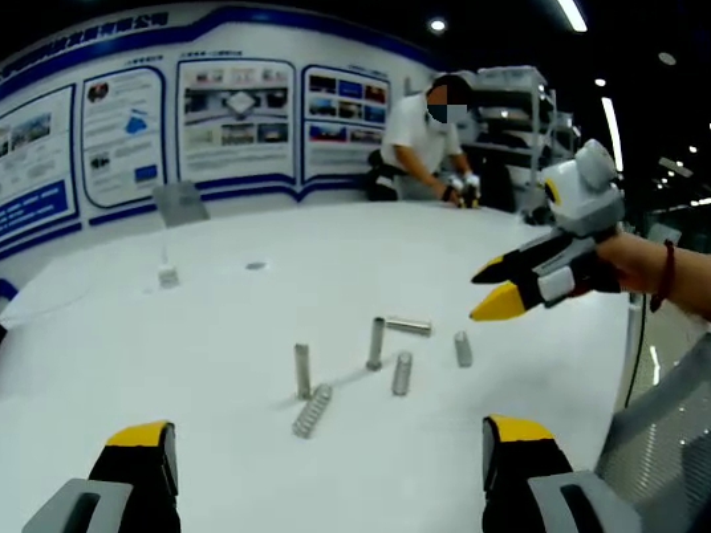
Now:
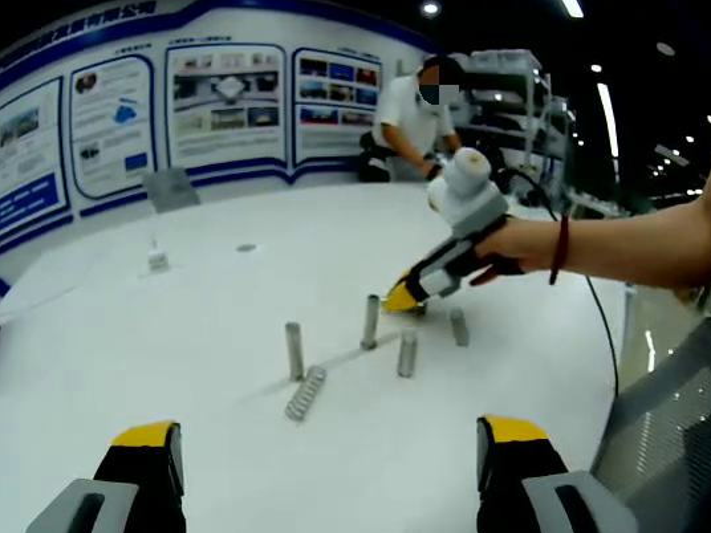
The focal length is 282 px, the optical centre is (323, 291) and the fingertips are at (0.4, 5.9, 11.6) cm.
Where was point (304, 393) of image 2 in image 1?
[310, 411]
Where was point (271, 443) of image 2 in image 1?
[277, 457]
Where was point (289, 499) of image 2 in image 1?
[293, 510]
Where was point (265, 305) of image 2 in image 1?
[273, 324]
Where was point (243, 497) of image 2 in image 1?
[247, 507]
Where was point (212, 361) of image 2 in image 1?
[220, 376]
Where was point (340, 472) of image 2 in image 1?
[343, 487]
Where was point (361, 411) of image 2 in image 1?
[365, 429]
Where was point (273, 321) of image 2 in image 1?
[281, 340]
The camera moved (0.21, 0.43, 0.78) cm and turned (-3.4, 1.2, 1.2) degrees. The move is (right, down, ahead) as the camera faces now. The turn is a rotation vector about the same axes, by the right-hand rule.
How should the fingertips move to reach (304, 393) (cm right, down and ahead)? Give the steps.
In image 1: (310, 411)
Lens distortion: small
With the camera's turn undone = (310, 411) rotated by (3.4, -1.2, -1.2) degrees = (307, 392)
Parallax in x = 307 - 304 = 3 px, too small to triangulate
Depth ~ 22.5 cm
Right of the camera ~ -1.7 cm
Down from the camera ~ 8.6 cm
Offset = (right, down, depth) - fingertips = (-1.7, 8.6, 22.5) - (0.4, 5.9, 11.6) = (-2.1, 2.7, 10.9) cm
Would the fingertips close on that exact spot? no
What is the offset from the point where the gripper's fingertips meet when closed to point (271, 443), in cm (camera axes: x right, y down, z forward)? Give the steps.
In image 1: (277, 457)
Lens distortion: too large to triangulate
Depth ~ 18.6 cm
Right of the camera ~ -3.9 cm
Down from the camera ~ 11.3 cm
Offset = (right, down, depth) - fingertips = (-3.9, 11.3, 18.6) - (0.4, 5.9, 11.6) = (-4.3, 5.4, 7.0) cm
Would the fingertips close on that exact spot? no
